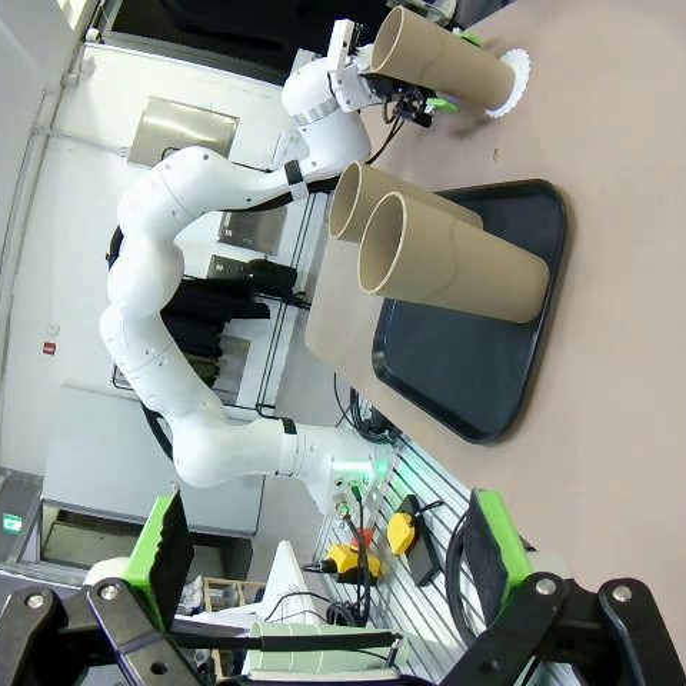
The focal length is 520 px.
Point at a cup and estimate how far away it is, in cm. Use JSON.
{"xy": [423, 256], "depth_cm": 38.2}
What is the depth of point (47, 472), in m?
4.28
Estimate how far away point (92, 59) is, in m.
3.75
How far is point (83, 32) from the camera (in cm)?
379.7
